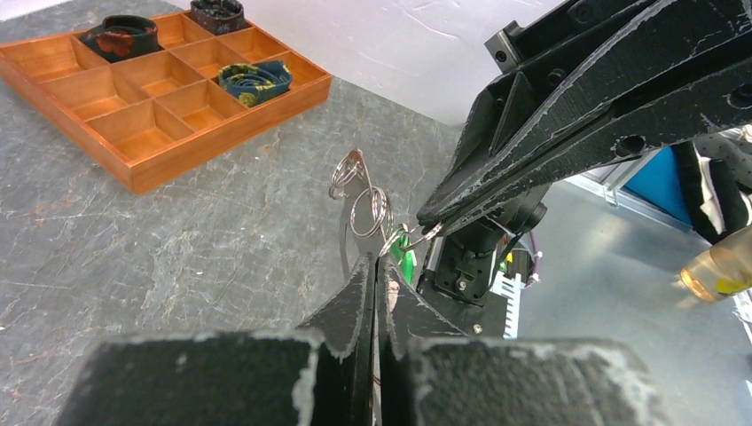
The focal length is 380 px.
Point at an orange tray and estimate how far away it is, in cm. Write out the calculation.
Location: (144, 110)
Edges: (51, 122), (326, 72)
Size in the image = √((326 - 51)² + (122 - 72)²) = 280 px
Real size ≈ 37.2 cm
Depth = focal length × real size / size in the image = 380 × 37.2 / 280 = 50.5 cm
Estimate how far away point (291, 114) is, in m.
0.60
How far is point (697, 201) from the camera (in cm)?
67.1
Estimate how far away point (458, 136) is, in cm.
70.6
